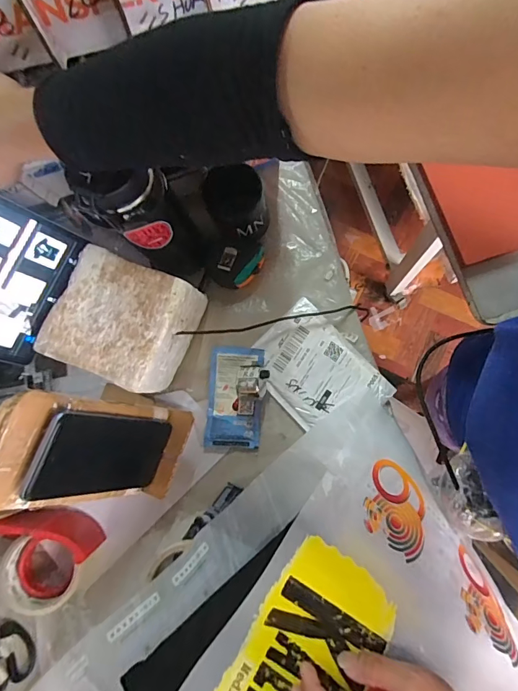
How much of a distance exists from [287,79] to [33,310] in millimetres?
424

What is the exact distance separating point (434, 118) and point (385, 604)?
41.9 cm

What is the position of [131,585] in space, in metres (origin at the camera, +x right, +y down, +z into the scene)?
(-0.152, 0.293, 0.575)

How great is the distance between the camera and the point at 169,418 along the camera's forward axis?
21.64 inches

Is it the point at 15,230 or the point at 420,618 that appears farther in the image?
the point at 15,230

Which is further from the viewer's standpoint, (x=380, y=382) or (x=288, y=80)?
(x=380, y=382)

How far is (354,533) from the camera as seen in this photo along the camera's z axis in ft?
1.424

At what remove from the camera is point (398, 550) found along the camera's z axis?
1.424 feet

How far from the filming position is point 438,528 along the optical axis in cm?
46.8

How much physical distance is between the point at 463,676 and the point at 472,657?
0.019m

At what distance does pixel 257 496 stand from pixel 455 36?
47.3cm

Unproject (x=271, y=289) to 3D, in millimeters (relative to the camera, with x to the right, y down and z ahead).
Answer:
(24, -87, 609)

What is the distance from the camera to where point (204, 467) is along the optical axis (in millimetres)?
596

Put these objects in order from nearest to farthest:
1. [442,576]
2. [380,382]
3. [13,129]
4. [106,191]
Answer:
[13,129] < [106,191] < [442,576] < [380,382]

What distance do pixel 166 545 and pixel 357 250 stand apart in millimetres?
1097

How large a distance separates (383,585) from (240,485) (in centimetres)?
23.3

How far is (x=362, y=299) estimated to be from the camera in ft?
4.403

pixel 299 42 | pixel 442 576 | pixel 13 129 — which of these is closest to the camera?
pixel 299 42

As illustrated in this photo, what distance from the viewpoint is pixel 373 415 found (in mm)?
553

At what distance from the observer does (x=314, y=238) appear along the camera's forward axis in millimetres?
608

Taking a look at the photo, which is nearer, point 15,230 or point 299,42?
point 299,42

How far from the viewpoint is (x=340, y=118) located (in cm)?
20.5

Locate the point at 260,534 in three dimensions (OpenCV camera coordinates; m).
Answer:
(0.007, 0.210, 0.495)
